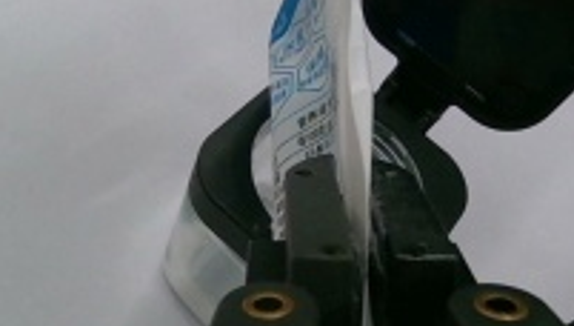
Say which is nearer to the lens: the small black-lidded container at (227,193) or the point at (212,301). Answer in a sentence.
Between the small black-lidded container at (227,193) and the point at (212,301), the lens is nearest to the small black-lidded container at (227,193).
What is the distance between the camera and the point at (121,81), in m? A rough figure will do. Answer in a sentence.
The camera sees the point at (121,81) at a depth of 0.29 meters.
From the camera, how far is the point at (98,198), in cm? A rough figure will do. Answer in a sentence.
In this image, the depth of the point at (98,198) is roughly 25 centimeters.
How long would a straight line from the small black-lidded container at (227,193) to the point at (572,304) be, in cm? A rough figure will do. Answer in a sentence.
Between the small black-lidded container at (227,193) and the point at (572,304), the distance is 21 centimeters.
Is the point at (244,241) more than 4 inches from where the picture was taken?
Yes
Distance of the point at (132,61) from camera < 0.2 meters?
No
